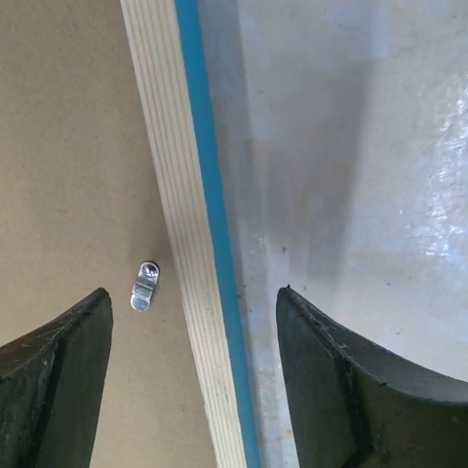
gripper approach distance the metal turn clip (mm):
19
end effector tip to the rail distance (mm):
43
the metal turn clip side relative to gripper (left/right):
left
